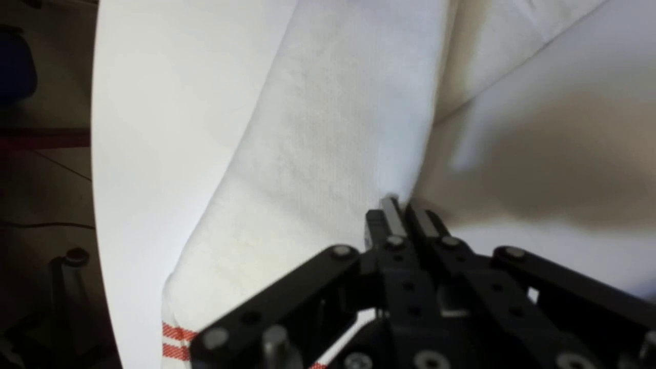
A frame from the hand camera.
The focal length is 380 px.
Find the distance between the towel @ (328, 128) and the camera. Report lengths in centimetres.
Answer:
17.4 cm, roughly.
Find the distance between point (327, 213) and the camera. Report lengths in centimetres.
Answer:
18.1 cm, roughly.
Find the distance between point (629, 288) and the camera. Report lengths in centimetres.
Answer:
15.2 cm, roughly.
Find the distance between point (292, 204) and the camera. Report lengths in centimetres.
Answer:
18.4 cm, roughly.
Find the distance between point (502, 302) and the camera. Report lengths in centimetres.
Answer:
9.3 cm, roughly.
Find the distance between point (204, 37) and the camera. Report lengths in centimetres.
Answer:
18.7 cm, roughly.
